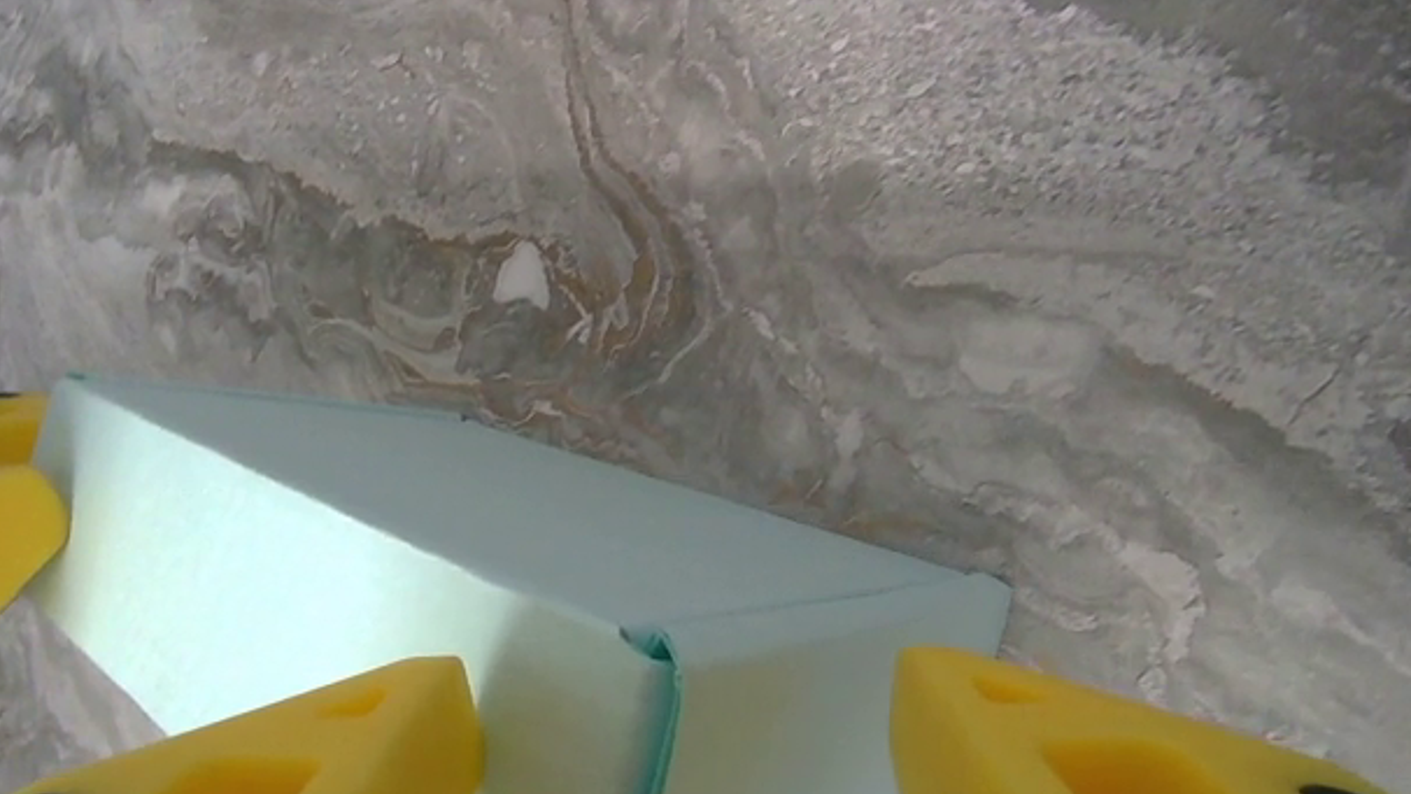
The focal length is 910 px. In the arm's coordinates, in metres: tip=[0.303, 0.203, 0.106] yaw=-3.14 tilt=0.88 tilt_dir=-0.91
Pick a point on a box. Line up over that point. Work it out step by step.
Box: pixel (320, 562)
Spot straight below the gripper: (679, 694)
Error right in the picture ≈ -0.049 m
Error up in the picture ≈ 0.014 m
Picture right, in the arm's axes = (cos(yaw), sin(yaw)) = (cos(-3.14), sin(-3.14)) = (-1.000, -0.002)
Picture up, in the arm's axes = (-sin(yaw), cos(yaw)) = (0.002, -1.000)
Move = error right × picture right + error up × picture up = -0.049 × (-1.000, -0.002) + 0.014 × (0.002, -1.000) = (0.049, -0.014) m
Goal = tip + move = (0.303, 0.203) + (0.049, -0.014) = (0.352, 0.189) m
Distance to move = √(0.049² + (-0.014)²) = 0.051 m
Already lined up (within 0.02 m)? 0.051 ≥ 0.02, so no
